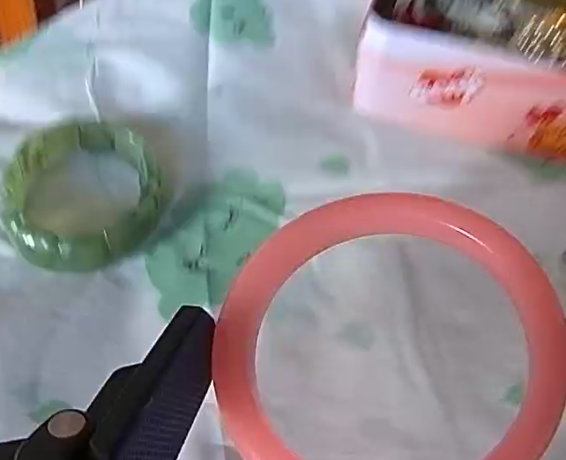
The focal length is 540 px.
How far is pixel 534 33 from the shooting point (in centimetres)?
29.2

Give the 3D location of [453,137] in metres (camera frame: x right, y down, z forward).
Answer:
(0.079, -0.043, 0.240)

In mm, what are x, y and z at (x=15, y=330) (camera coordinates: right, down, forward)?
(-91, 35, 166)

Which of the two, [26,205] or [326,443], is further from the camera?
[26,205]

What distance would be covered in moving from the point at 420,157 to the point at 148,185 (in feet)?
0.38

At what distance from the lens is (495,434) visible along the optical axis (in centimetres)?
15.4

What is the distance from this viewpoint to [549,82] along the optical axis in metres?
0.20

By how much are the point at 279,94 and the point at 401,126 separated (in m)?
0.06

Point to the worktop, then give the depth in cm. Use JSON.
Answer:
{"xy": [296, 56], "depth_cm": 27.0}

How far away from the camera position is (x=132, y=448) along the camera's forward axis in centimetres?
8.0

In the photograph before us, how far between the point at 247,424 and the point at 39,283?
0.356 feet

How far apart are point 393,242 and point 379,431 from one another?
0.07 m

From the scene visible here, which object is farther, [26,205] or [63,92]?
[63,92]

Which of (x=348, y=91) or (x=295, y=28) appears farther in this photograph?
(x=295, y=28)

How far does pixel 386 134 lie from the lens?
0.785 feet

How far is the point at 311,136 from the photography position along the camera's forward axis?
23.6cm

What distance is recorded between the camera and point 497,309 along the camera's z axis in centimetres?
18.3

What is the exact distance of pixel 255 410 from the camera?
0.11m
